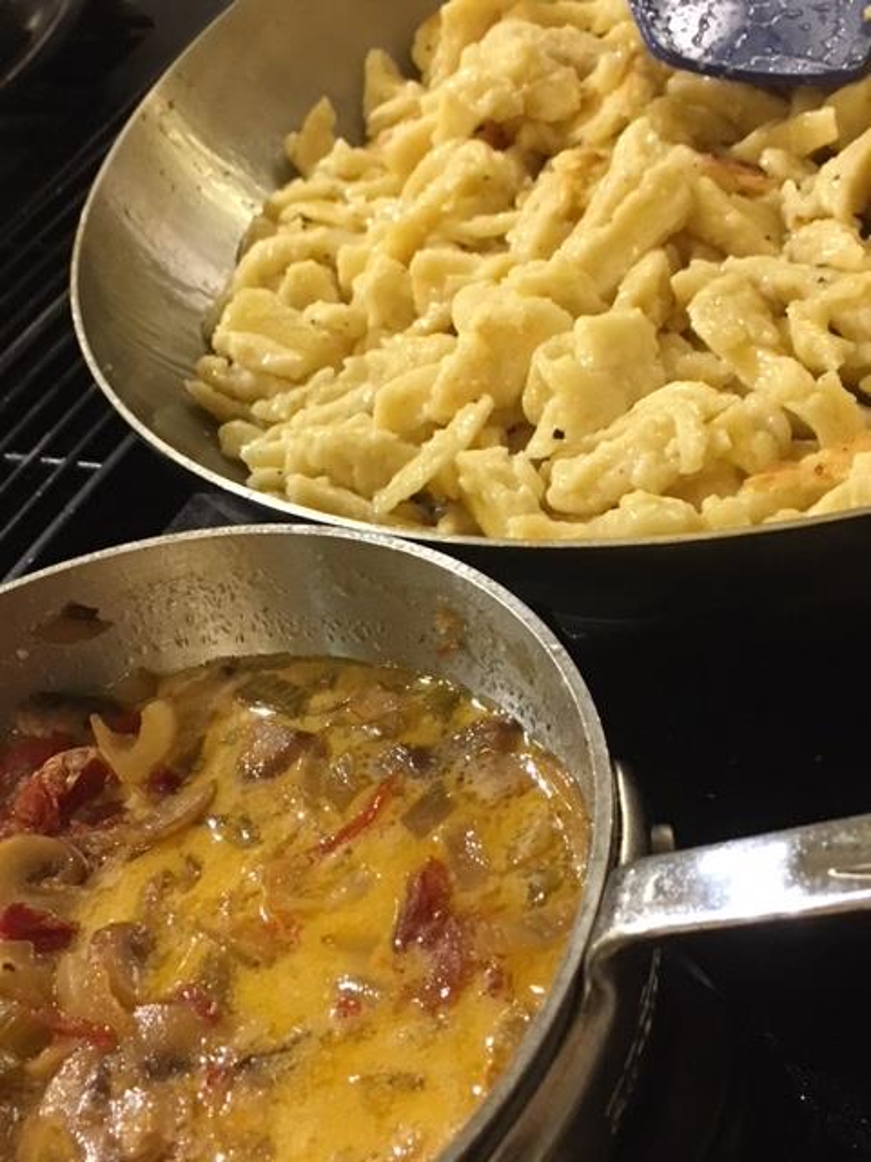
Taking depth into account, what's the distance between the red pepper piece seen at (360, 817) and the mushroom slice seen at (140, 745)?
(A) 7.2 centimeters
(B) 11.9 centimeters
(C) 4.4 centimeters
Answer:
A
is the mushroom slice seen at (140, 745) thinner than 5 centimeters across
(A) Yes
(B) No
Answer:
A
If you measured the sun-dried tomato piece seen at (434, 934) with a tape, what would you get along its longest side?
(A) 3.3 centimeters
(B) 6.0 centimeters
Answer:
A
For my lab report, what is the width of the sun-dried tomato piece seen at (434, 934)?
(A) 2.8 centimeters
(B) 1.7 centimeters
Answer:
B
